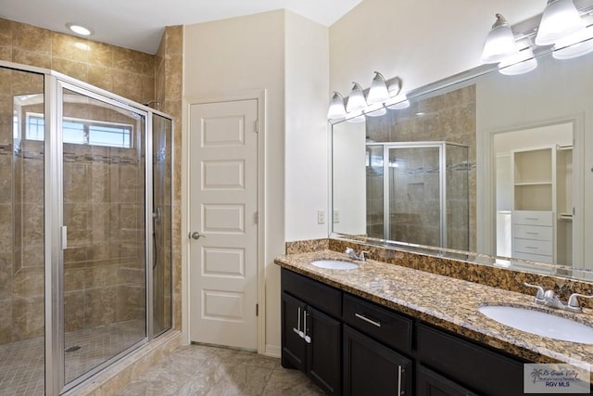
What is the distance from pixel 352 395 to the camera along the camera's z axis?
1.54 m

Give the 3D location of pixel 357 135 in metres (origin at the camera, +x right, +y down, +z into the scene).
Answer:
(0.47, -0.48, 2.35)

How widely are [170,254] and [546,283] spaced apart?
97.3 inches

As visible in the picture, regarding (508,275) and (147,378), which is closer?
(508,275)

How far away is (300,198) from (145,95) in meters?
1.91

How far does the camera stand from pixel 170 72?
2.54m

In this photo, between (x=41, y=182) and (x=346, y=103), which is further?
(x=346, y=103)

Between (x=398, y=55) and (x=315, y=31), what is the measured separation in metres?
0.85

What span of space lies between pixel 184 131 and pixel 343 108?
4.30 ft

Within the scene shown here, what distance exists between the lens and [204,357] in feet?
7.63

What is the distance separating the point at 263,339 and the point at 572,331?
191cm

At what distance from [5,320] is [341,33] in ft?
11.2

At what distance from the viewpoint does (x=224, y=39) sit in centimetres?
246

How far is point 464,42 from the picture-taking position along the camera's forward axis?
1.61m

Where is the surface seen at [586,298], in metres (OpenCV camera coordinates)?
(1.11, 0.38, 1.16)

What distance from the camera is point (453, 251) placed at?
1.67m

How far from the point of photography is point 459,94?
166 centimetres

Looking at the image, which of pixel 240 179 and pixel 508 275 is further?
pixel 240 179

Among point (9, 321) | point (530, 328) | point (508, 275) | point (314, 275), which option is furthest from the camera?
point (9, 321)

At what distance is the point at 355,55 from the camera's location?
230 cm

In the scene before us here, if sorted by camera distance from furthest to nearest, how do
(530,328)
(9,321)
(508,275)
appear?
(9,321) > (508,275) > (530,328)

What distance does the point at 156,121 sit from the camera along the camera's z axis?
246 centimetres

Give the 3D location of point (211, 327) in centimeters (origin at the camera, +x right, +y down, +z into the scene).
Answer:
(-70, 107, 250)
